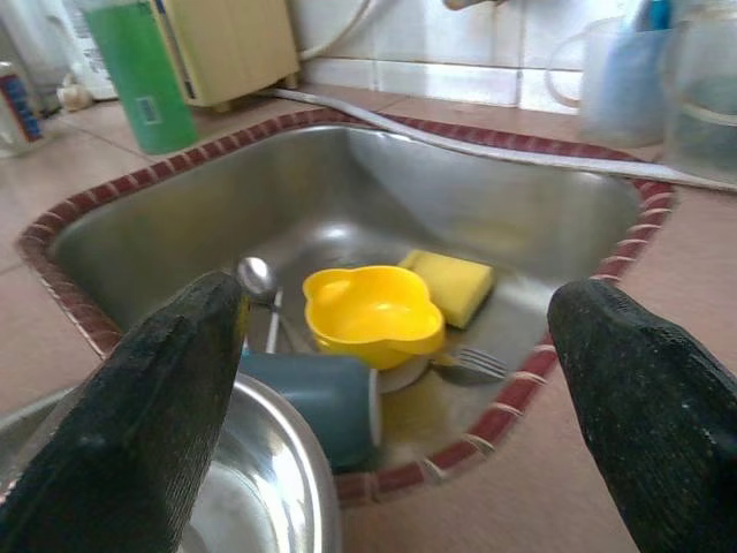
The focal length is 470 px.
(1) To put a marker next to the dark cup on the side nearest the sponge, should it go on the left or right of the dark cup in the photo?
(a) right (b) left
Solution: (a)
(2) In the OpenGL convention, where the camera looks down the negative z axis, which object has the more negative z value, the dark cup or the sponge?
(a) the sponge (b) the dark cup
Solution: (a)
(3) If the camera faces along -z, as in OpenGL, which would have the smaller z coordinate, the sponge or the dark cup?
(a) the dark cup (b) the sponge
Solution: (b)
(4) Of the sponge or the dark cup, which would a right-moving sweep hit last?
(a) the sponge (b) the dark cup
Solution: (a)
